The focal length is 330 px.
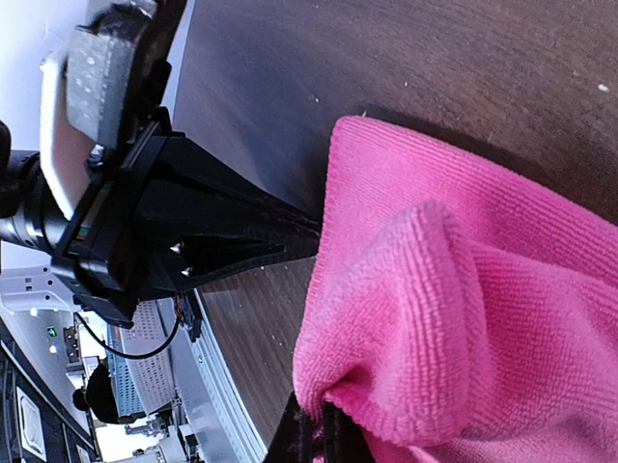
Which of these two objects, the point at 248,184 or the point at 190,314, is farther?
the point at 190,314

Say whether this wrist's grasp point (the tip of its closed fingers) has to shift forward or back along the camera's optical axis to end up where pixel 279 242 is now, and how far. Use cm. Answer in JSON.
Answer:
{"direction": "forward", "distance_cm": 4.8}

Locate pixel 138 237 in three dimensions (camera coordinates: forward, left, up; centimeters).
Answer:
(11.9, 7.0, -0.3)

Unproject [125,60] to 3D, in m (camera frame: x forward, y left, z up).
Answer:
(0.064, 0.047, 0.042)

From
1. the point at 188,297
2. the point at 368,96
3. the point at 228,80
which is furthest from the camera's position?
the point at 188,297

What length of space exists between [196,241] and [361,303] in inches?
4.12

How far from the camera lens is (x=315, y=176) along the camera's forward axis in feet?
0.51

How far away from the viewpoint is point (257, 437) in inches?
10.87

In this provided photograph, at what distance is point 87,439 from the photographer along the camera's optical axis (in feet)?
12.63

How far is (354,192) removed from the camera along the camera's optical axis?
12.2 centimetres

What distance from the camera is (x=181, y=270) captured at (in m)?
0.14

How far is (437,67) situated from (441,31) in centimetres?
1.3

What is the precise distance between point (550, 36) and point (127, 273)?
16.1 centimetres

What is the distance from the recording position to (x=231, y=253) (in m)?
0.15

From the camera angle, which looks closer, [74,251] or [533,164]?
[533,164]

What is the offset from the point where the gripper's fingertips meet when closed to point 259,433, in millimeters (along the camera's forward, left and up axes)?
(177, 54, -141)

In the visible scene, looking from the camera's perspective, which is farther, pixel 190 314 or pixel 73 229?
pixel 190 314

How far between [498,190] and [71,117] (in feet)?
0.41

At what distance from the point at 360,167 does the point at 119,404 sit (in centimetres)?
92.5

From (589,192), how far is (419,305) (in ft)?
0.18

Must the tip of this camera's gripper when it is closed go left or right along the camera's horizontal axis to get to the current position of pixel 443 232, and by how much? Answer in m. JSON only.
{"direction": "right", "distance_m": 0.024}

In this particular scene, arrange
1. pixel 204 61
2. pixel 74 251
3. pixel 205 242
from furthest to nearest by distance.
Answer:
pixel 204 61
pixel 205 242
pixel 74 251

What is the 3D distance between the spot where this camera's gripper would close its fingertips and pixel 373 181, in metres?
0.08

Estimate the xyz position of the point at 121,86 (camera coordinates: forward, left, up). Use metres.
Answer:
(0.070, 0.051, 0.038)

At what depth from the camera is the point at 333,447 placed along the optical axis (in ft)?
0.21

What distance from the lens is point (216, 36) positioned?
0.861ft

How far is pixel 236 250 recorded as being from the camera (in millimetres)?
152
